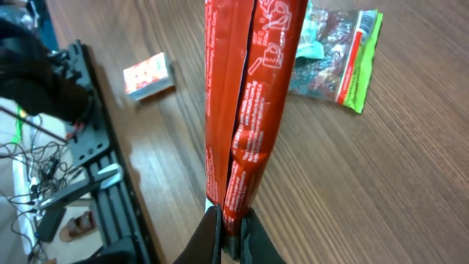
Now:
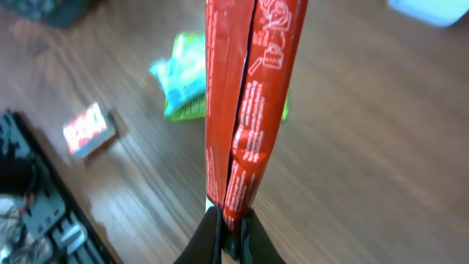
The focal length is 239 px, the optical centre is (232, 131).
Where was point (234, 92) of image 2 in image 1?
moved
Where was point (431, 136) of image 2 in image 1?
out of view
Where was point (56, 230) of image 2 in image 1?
[95, 163]
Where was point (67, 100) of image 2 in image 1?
[133, 44]
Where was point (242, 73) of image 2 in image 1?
moved
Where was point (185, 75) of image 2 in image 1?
hidden
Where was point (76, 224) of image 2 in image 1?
[115, 163]
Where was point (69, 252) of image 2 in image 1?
[102, 187]
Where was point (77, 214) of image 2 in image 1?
[117, 154]
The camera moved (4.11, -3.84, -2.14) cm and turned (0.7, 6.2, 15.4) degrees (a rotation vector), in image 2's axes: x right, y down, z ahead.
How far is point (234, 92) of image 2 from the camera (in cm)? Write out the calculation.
In image 1: it moved, so can't triangulate
Depth ≈ 6.8 cm
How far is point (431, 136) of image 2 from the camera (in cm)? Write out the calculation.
In image 1: out of view, so can't triangulate
Depth ≈ 29.2 cm
